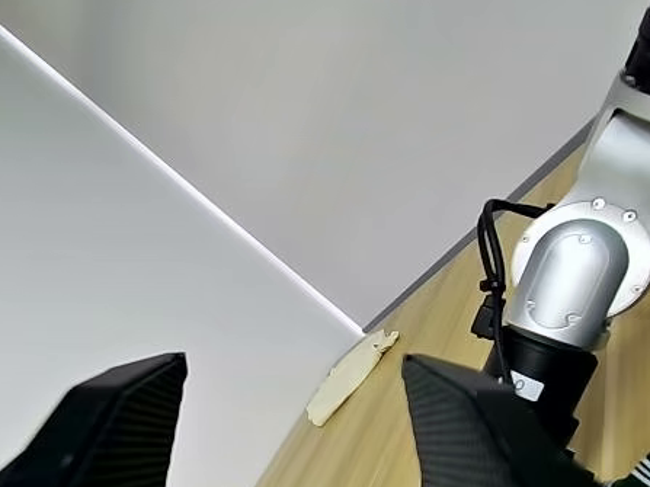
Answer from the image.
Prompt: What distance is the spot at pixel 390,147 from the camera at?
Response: 89.9 cm

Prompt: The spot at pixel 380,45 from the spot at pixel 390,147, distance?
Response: 17.0 cm

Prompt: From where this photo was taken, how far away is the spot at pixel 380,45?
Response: 83.8 cm

